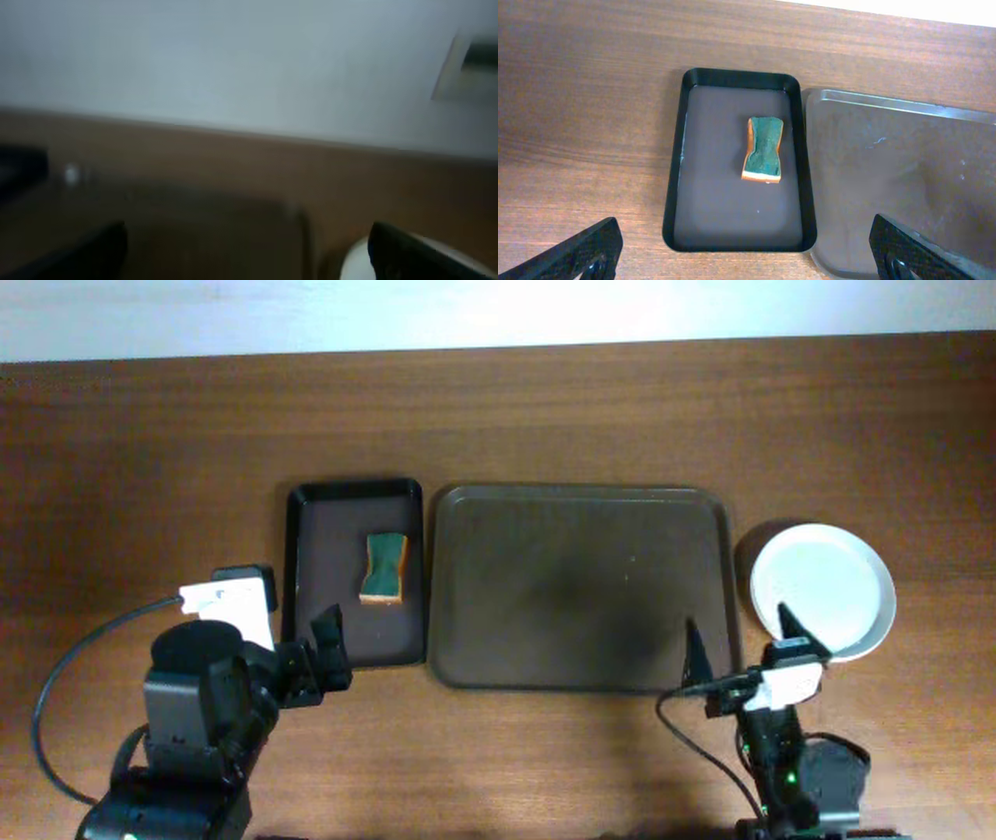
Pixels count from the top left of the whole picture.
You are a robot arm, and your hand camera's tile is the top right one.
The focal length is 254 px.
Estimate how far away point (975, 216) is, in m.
0.38
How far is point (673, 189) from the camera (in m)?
0.34
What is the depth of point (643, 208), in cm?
33.6
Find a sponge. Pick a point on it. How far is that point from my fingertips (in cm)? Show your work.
Where the fingertips would meet: at (745, 230), depth ~ 9.5 cm
Sponge: at (765, 149), depth ~ 36.3 cm
Forward = object depth - fingertip depth = 36.3 - 9.5 = 26.8 cm
Right of the fingertips ~ 2.5 cm
Down from the fingertips ~ -2.1 cm
Distance = sqrt(forward**2 + right**2 + down**2) = sqrt(26.8**2 + 2.5**2 + (-2.1)**2) = 27.0 cm
